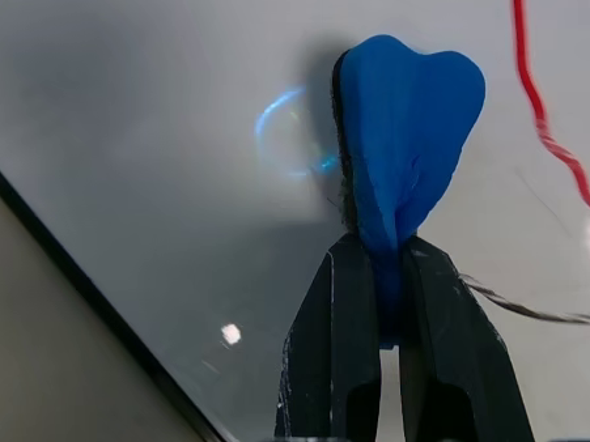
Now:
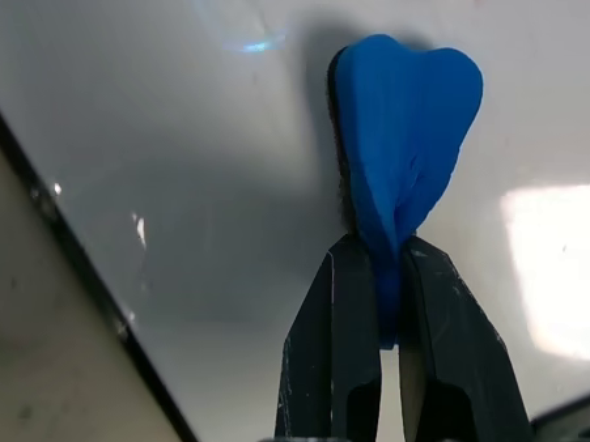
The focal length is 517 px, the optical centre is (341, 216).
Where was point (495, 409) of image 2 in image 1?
on the gripper
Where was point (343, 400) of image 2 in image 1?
on the gripper
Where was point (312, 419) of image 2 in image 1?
on the gripper
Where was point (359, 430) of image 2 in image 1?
on the gripper
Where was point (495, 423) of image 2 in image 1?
on the gripper
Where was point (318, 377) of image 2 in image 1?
on the gripper
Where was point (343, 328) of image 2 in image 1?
on the gripper
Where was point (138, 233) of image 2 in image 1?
out of view
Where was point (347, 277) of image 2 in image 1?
on the gripper
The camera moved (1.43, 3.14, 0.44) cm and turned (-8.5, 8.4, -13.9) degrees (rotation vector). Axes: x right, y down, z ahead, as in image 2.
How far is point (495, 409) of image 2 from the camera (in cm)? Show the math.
Same point in image 1: it moves with the camera, so can't triangulate
Depth ~ 7.3 cm
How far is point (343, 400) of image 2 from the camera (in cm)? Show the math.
Same point in image 1: it moves with the camera, so can't triangulate
Depth ~ 7.4 cm
